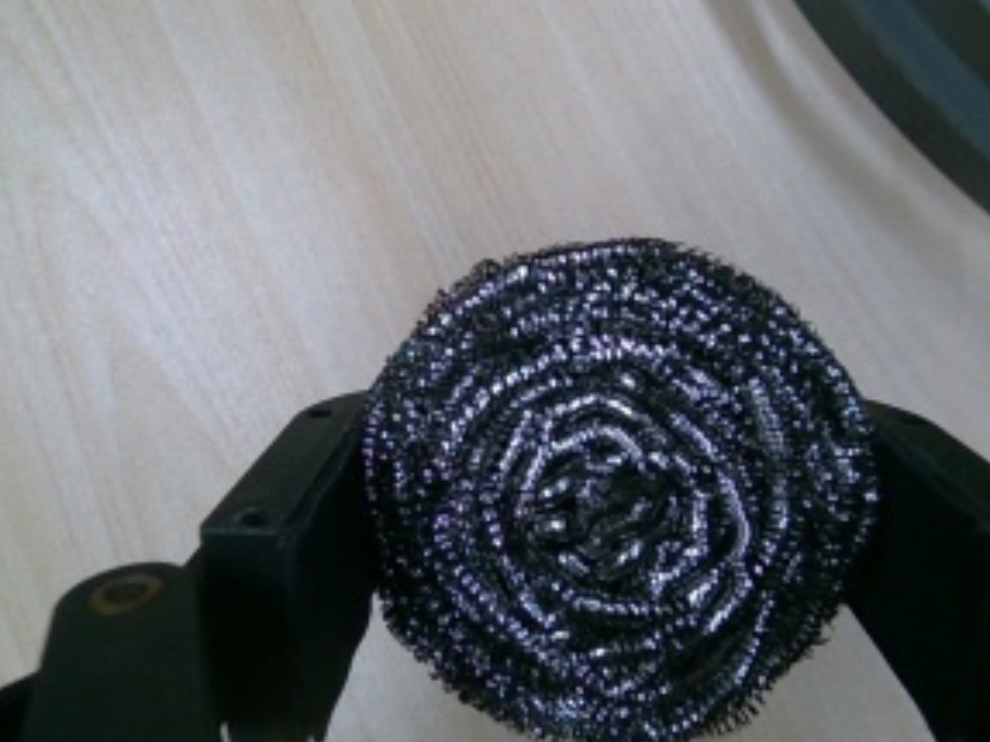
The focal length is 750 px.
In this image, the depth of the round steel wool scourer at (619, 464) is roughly 7.7 cm.
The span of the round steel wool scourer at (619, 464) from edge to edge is 5.6 cm.
